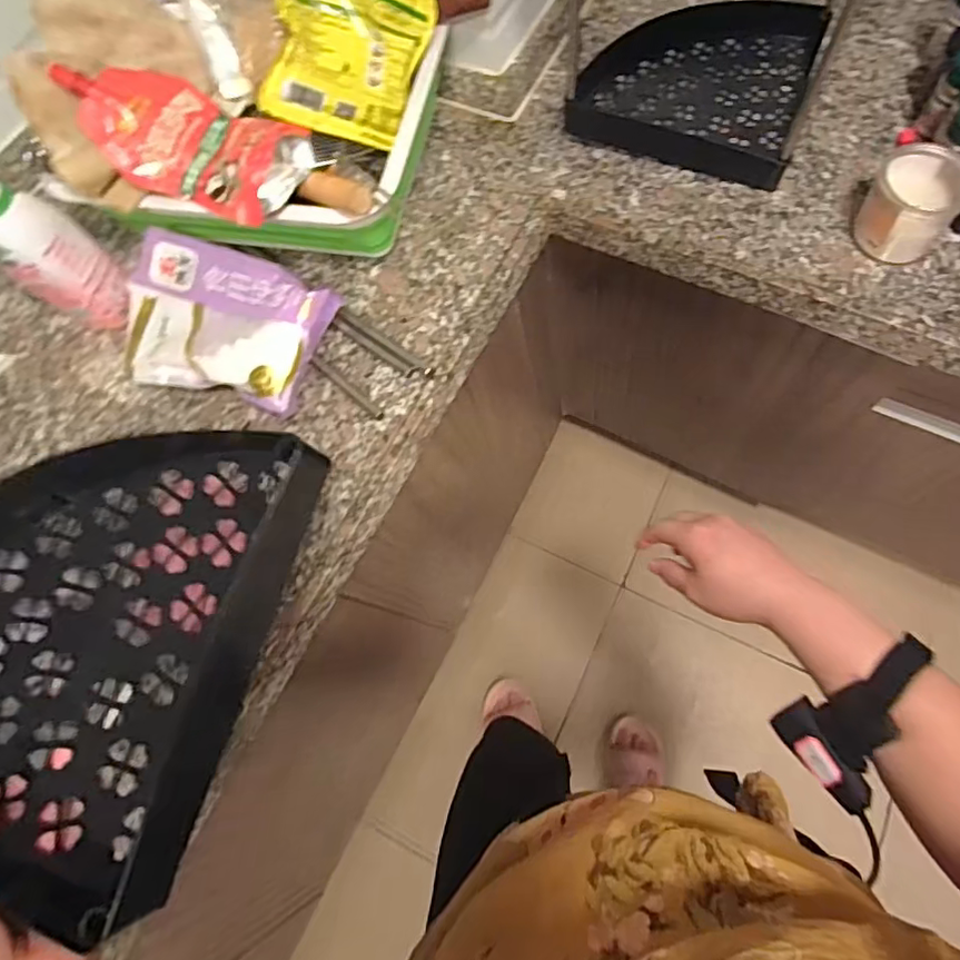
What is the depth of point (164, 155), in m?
0.521
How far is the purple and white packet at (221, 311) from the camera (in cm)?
62.1
